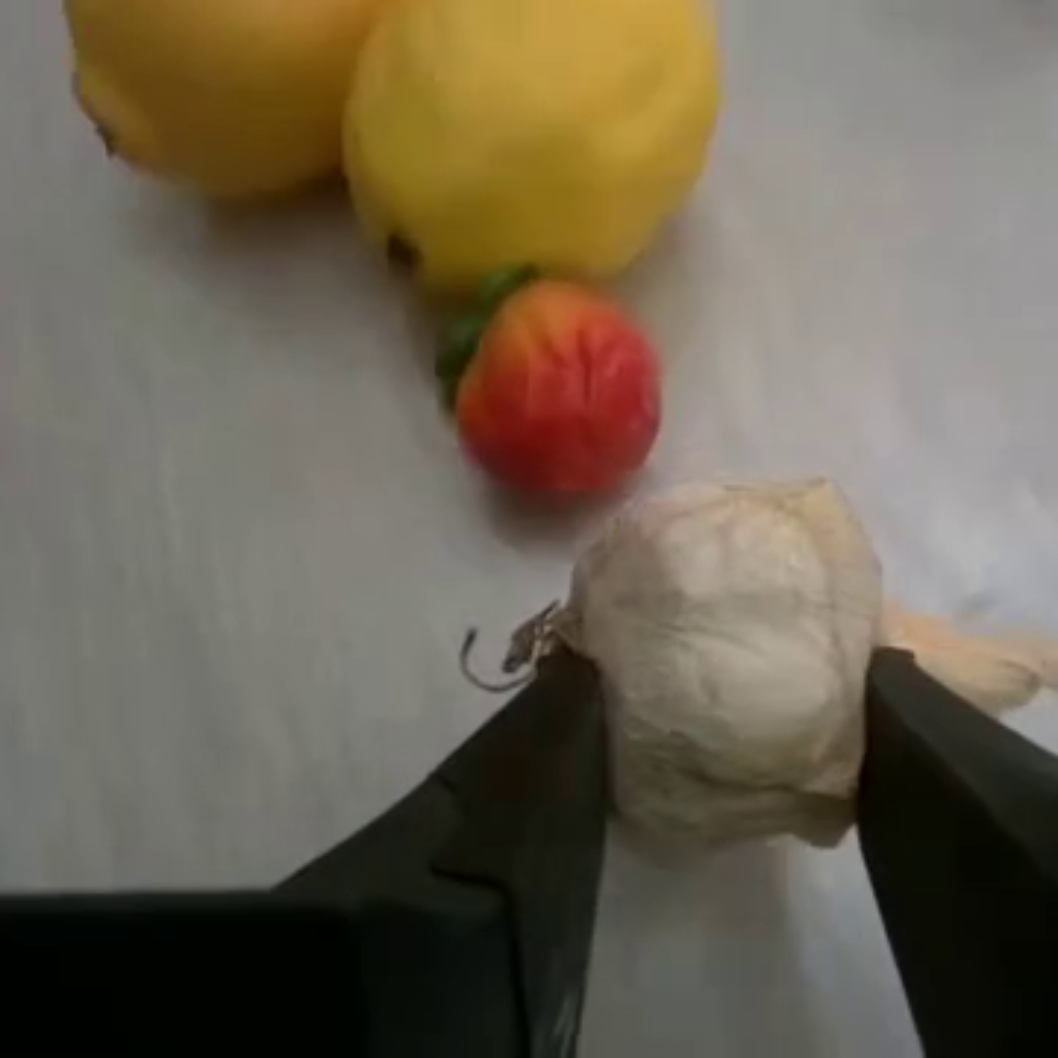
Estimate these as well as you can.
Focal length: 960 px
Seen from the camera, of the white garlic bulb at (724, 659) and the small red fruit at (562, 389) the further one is the small red fruit.
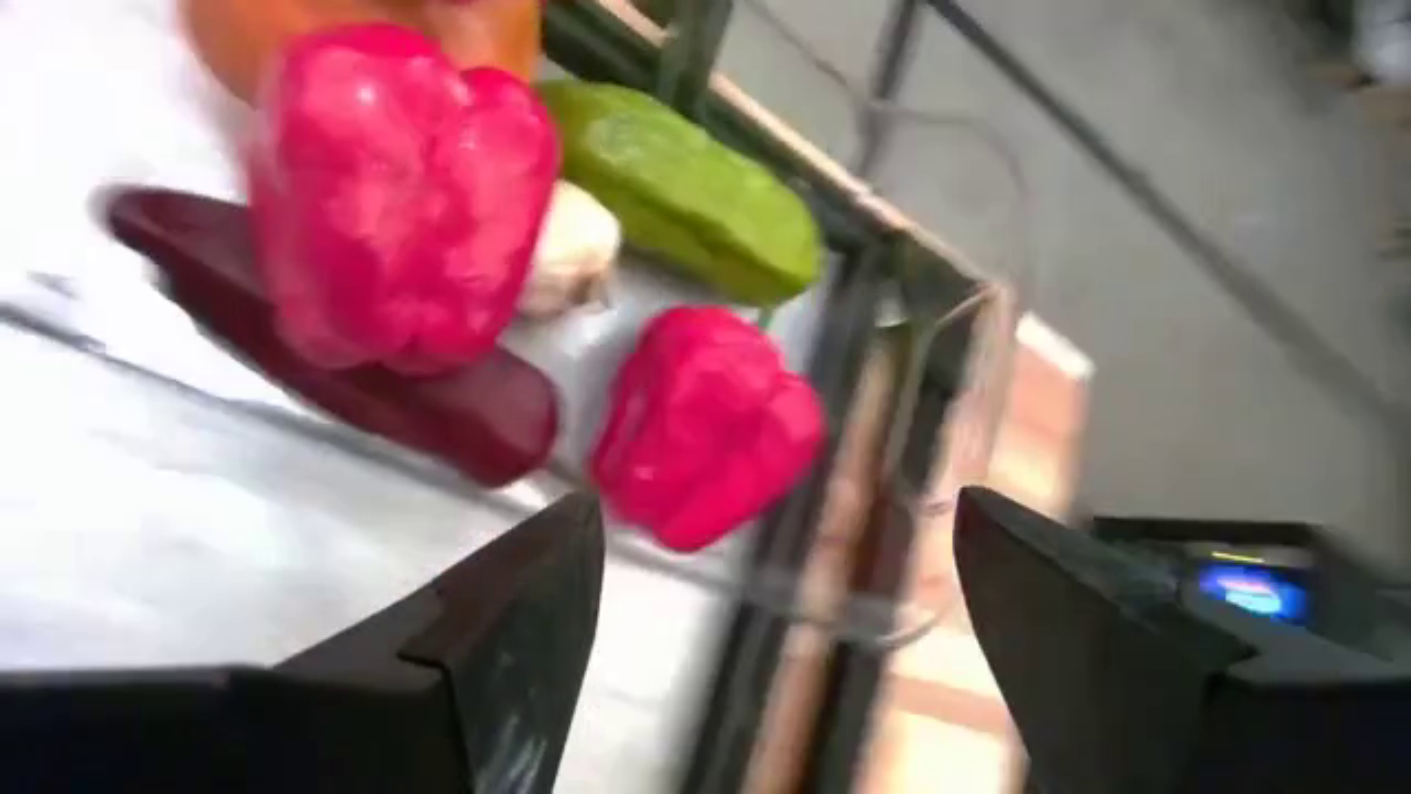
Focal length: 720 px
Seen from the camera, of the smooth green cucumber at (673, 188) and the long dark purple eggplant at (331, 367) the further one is the smooth green cucumber.
